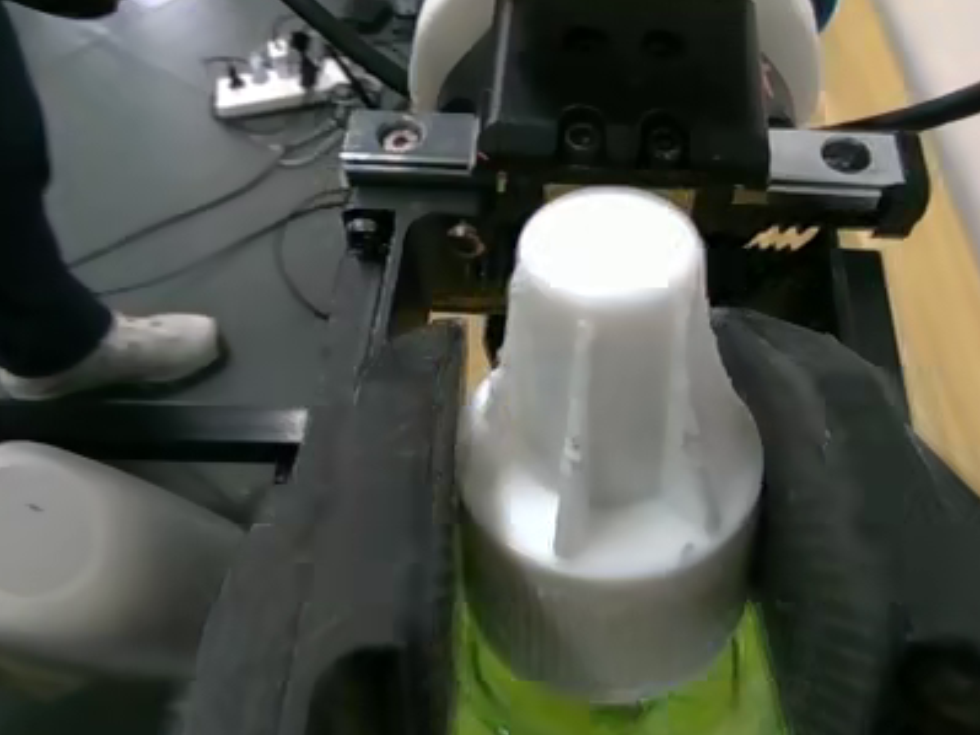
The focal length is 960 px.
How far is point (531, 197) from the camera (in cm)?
12.2
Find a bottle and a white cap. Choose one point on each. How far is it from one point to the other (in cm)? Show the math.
Bottle: pixel (617, 696), depth ~ 8.4 cm
White cap: pixel (612, 451), depth ~ 7.2 cm
Offset in the image plane ~ 2.4 cm
Depth offset = 8.4 - 7.2 = 1.2 cm
Straight-line distance = sqrt(offset in the image plane**2 + depth offset**2) = sqrt(2.4**2 + 1.2**2) = 2.7 cm
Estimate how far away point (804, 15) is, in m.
0.15
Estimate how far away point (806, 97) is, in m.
0.16
